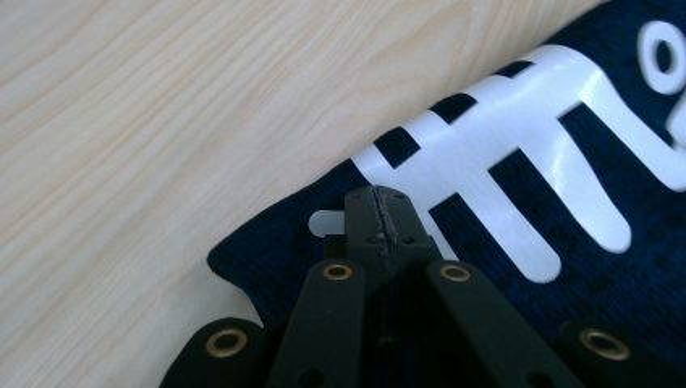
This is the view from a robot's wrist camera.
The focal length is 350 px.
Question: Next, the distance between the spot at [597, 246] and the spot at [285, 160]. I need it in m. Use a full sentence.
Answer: The estimated distance from the spot at [285, 160] to the spot at [597, 246] is 0.113 metres.

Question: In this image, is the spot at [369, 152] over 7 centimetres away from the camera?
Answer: Yep.

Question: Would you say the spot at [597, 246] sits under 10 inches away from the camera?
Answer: Yep.

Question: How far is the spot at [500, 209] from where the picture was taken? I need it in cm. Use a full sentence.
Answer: The spot at [500, 209] appears at a camera distance of 11.8 centimetres.

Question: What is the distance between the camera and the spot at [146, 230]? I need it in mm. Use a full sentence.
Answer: The estimated depth of the spot at [146, 230] from the camera is 121 millimetres.

